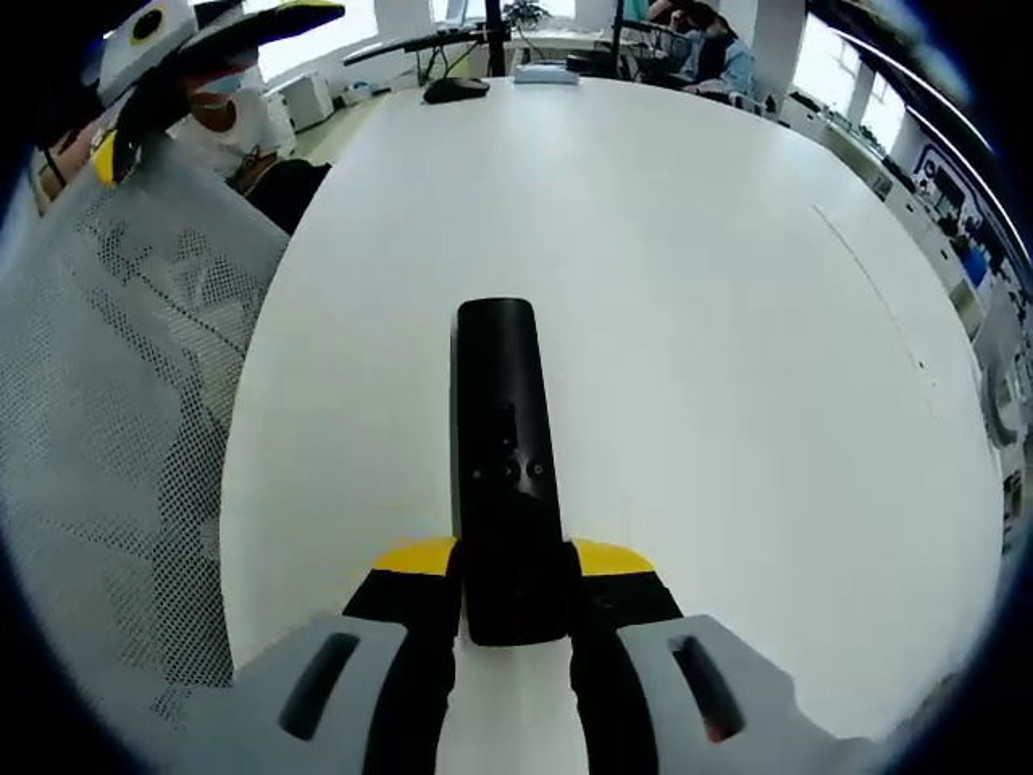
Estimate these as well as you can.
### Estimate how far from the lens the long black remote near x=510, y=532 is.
11.1 cm

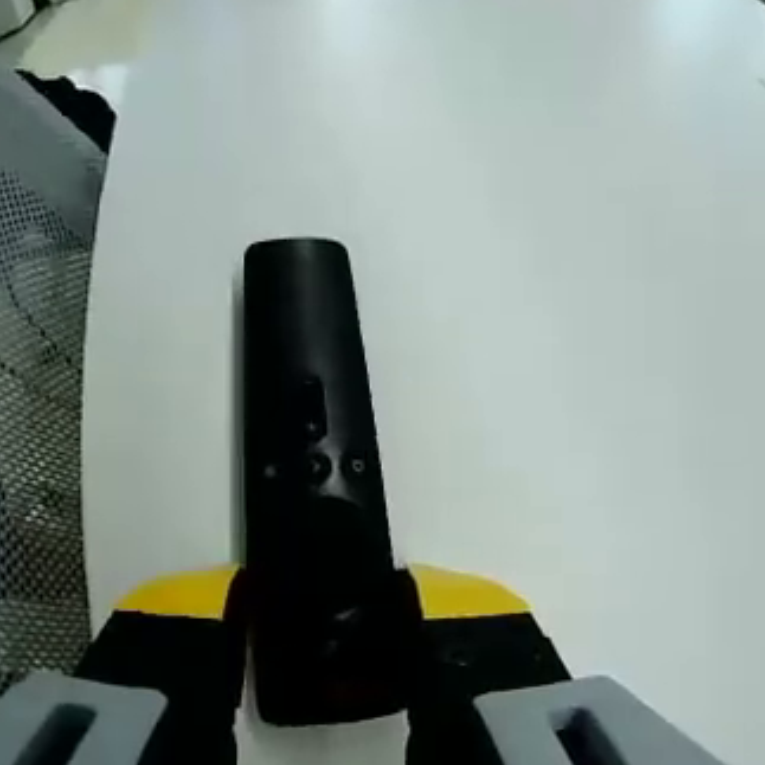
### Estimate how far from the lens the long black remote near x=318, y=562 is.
10.9 cm

